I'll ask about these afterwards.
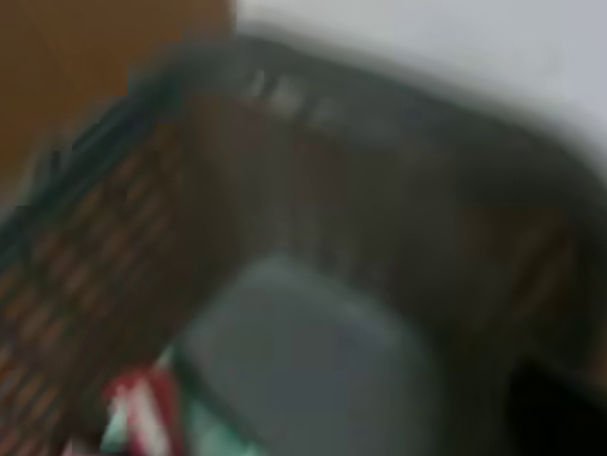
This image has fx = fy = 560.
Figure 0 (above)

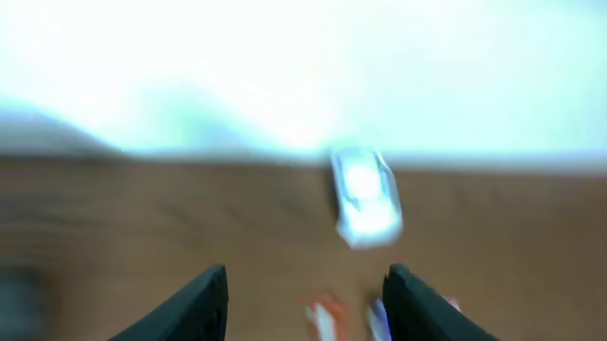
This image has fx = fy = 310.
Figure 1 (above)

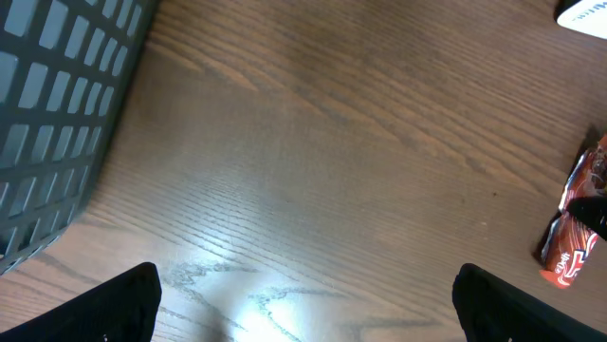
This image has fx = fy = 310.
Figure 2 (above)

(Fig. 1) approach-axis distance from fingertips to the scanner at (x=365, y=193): 35.0 cm.
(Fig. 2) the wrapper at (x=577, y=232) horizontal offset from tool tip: 30.8 cm to the right.
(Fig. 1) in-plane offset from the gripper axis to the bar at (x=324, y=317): 2.7 cm to the right, 30.6 cm down.
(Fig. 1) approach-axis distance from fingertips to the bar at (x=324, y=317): 22.8 cm.
